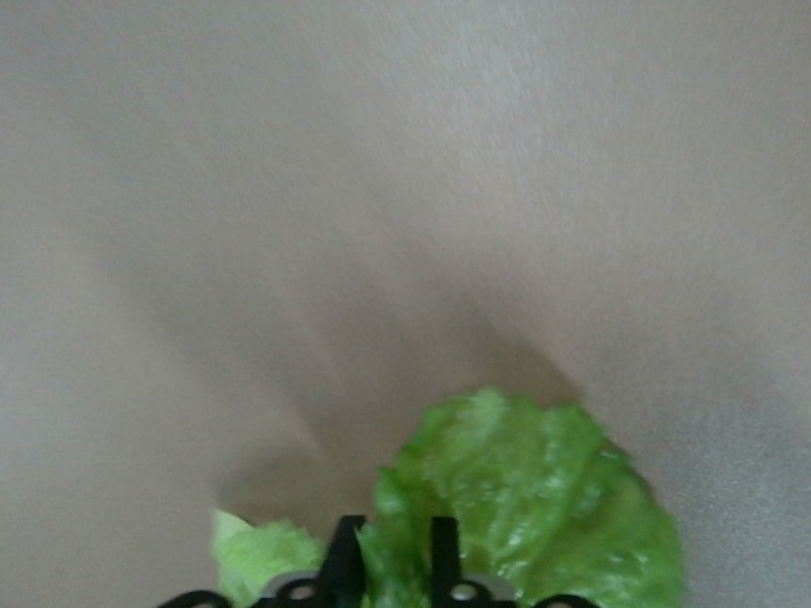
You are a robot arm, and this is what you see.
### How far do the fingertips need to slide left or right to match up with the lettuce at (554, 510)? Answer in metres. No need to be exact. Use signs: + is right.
0.04

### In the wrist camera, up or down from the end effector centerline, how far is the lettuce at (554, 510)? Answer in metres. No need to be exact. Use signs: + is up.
0.02

